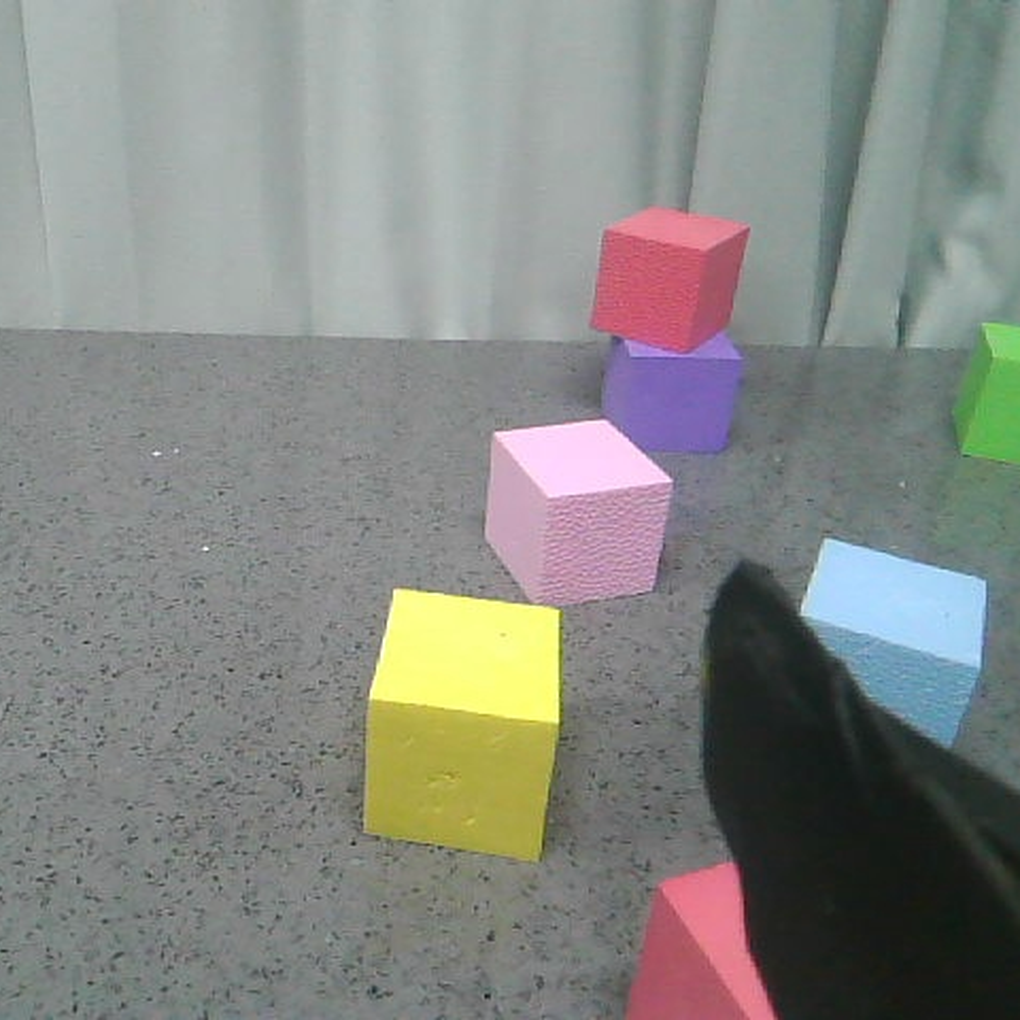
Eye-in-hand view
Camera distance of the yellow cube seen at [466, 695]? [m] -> 0.330 m
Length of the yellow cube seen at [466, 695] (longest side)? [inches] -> 3.3 in
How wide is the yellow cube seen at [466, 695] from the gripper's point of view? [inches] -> 2.3 in
